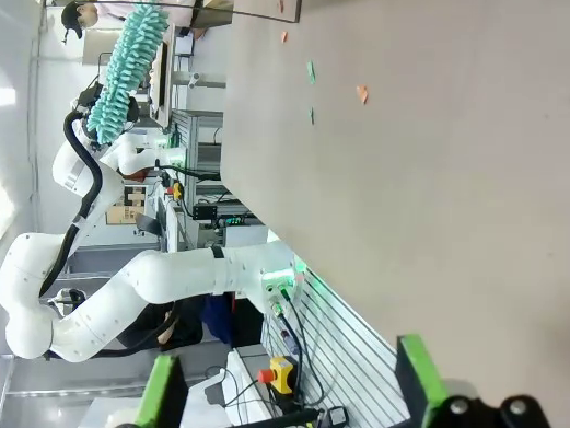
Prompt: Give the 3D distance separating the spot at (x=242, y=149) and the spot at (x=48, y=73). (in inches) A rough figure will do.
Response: 193

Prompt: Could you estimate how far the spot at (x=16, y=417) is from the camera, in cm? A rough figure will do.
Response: 293

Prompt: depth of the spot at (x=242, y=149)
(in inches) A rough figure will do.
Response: 37

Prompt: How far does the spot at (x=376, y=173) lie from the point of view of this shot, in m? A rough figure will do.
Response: 0.49

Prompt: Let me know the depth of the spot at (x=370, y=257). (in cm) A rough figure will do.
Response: 51

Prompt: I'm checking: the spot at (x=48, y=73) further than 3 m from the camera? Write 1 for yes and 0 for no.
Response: 1

